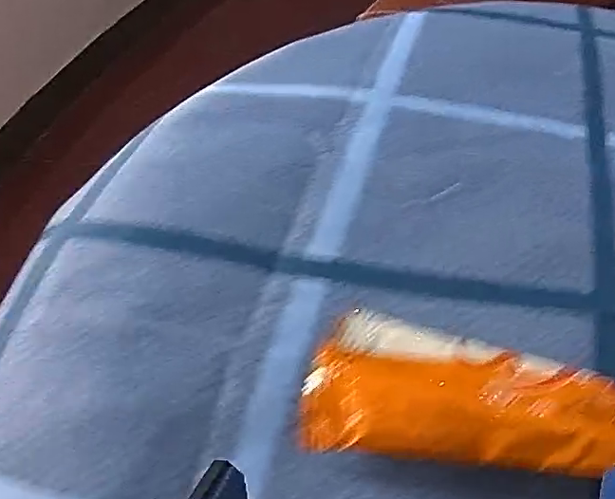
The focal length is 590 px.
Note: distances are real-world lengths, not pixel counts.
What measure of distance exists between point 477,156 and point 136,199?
0.477 ft

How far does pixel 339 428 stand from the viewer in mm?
158

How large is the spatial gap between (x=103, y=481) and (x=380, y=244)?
0.13 metres

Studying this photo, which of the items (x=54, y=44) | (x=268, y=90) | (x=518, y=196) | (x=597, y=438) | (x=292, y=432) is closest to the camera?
(x=597, y=438)

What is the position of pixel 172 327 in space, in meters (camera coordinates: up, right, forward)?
(-0.025, -0.046, 0.193)

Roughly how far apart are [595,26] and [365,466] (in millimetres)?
310

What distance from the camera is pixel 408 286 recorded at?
7.94 inches

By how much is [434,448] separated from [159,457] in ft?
0.26

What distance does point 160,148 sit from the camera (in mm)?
258

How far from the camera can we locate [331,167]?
0.799 ft

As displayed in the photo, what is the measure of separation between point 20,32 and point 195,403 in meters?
1.46

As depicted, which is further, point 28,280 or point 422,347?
point 28,280

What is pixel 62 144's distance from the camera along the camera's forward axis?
1435 millimetres

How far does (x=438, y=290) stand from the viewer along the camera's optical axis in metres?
0.20

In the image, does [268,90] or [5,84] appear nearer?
[268,90]

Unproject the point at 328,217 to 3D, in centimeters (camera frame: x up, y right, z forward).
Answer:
(1.2, 0.8, 22.5)

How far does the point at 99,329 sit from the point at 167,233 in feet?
0.15

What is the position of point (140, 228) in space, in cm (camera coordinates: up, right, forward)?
(0.9, -6.5, 22.4)

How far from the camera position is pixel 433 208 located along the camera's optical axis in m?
0.23

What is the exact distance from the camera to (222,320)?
195mm

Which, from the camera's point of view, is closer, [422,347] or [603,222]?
[422,347]

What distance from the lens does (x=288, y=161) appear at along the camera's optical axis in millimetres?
247

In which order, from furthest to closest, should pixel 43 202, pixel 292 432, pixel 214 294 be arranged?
pixel 43 202 → pixel 214 294 → pixel 292 432
